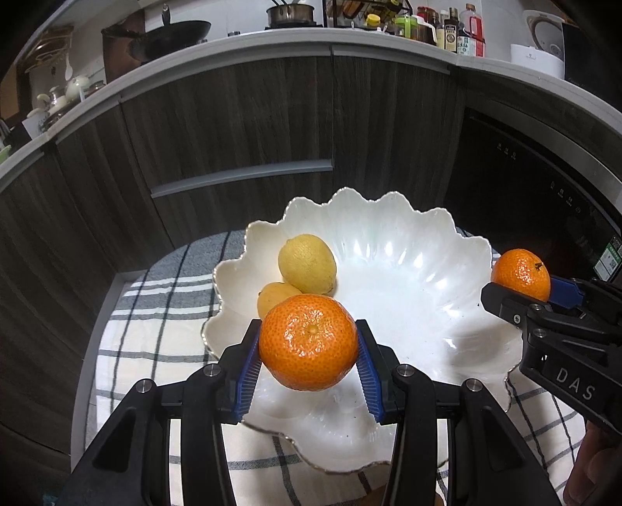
- is the mandarin near x=307, y=336 thinner than 70 millimetres across
(Y/N)
- Y
- How far is the white scalloped bowl near x=409, y=274 from me, looking through this camera?
- 263 millimetres
- Please tell me the depth of the checked cloth near x=152, y=334 as seen from the camera.
- 227 millimetres
- I want to know how far the white scalloped bowl near x=409, y=274 is from the checked cloth near x=152, y=334.
- 310 millimetres
